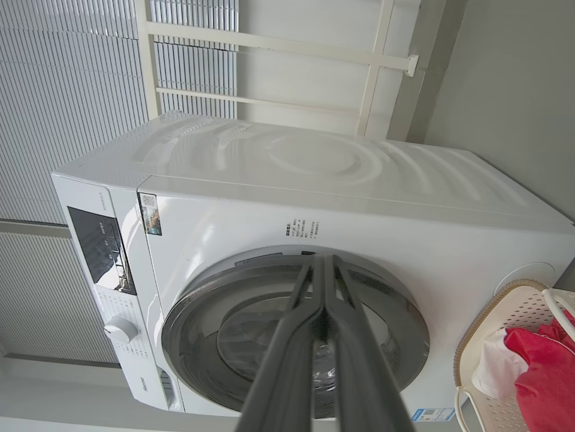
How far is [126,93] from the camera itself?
1211mm

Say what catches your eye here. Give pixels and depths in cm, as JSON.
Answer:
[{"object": "door", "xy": [190, 323], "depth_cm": 49.2}]

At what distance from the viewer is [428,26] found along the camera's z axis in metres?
0.929

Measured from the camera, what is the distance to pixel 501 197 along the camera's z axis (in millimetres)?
474

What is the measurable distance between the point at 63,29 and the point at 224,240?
48.67 inches

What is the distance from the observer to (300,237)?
42.9 cm

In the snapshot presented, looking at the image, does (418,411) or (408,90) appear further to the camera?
(408,90)

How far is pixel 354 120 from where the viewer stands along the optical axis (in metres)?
1.190

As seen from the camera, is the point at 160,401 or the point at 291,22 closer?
the point at 160,401

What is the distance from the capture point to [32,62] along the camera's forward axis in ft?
3.836

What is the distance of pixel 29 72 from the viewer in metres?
1.190

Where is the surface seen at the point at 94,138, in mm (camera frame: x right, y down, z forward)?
(-837, -335, 1312)

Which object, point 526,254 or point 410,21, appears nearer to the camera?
point 526,254

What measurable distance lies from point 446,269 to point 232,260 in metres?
0.336

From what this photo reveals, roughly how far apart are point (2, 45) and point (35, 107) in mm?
245

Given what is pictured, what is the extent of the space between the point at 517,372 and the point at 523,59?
2.145ft

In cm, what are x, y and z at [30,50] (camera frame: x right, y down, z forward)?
(-99.6, -64.3, 114.8)

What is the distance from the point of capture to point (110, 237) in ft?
1.538
